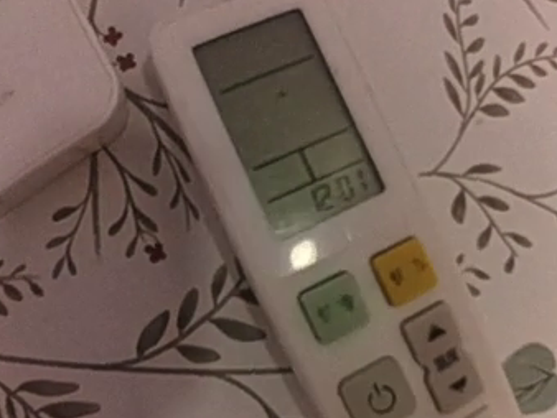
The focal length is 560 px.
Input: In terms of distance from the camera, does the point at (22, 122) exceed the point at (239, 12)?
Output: no
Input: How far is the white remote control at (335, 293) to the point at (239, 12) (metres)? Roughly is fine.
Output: approximately 0.06 metres
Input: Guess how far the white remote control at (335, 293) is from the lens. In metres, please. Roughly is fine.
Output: approximately 0.12 metres
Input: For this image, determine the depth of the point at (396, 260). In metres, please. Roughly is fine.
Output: approximately 0.12 metres
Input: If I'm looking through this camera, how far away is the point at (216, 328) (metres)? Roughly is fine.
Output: approximately 0.11 metres
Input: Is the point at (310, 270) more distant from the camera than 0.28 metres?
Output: no
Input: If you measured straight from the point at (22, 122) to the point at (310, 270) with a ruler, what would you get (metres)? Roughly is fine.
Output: approximately 0.06 metres
